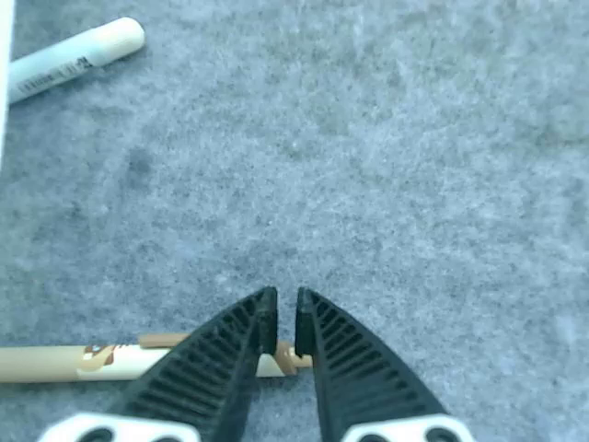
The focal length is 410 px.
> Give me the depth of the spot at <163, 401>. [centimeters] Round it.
Approx. 8 cm
